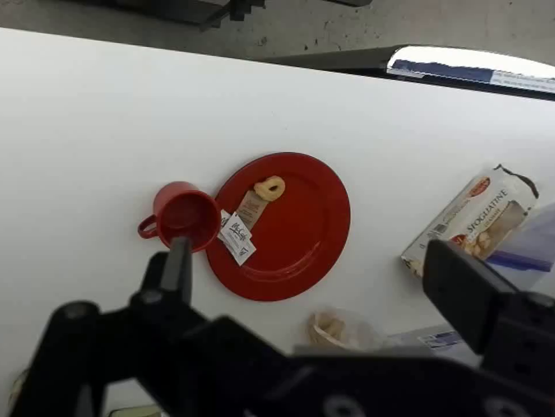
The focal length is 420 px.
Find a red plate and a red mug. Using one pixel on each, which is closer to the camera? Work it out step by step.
Red plate: at (304, 231), depth ≈ 72.7 cm
Red mug: at (188, 217), depth ≈ 65.8 cm
Depths: 65.8 < 72.7
Closer to the camera: red mug
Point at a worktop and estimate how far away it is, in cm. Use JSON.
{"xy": [28, 145], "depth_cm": 57.2}
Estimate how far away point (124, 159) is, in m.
0.612
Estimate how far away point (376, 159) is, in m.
0.729
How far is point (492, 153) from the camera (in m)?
0.795
